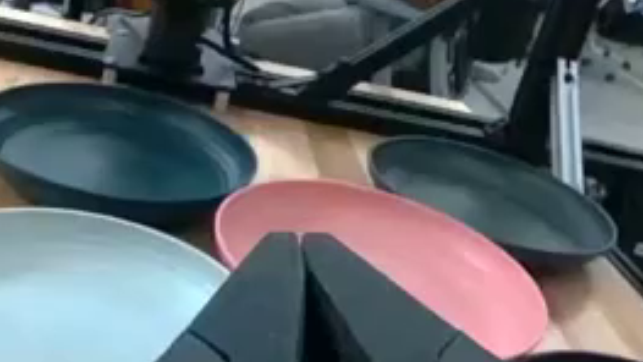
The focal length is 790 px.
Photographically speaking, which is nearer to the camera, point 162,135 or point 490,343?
point 490,343

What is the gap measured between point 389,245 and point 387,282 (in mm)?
488

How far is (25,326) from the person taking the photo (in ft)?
1.268

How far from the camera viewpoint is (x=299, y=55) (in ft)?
7.110

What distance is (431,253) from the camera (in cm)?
57.5

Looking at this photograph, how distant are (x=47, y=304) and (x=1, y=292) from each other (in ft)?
0.083

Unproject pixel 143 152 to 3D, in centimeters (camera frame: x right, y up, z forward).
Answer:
(-14.0, 2.2, 60.7)

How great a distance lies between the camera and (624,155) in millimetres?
872

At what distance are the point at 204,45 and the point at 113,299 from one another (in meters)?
0.399

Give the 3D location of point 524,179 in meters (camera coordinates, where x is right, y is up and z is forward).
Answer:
(0.182, 0.002, 0.746)

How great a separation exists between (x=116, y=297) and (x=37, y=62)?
1.303 ft

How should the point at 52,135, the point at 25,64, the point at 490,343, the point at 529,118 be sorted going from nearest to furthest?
the point at 490,343
the point at 52,135
the point at 25,64
the point at 529,118

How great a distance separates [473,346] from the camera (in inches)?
2.94

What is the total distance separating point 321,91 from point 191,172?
0.783ft

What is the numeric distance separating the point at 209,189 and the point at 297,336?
0.504 m

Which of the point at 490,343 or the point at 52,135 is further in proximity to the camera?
the point at 52,135

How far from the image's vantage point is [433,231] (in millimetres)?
586

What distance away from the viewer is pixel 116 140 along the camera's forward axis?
0.613 meters

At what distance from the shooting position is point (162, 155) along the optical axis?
61.1 centimetres

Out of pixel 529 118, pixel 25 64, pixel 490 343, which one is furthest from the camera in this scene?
pixel 529 118

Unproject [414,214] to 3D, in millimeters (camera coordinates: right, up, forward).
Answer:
(66, -23, 594)

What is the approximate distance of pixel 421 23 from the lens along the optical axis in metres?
0.793
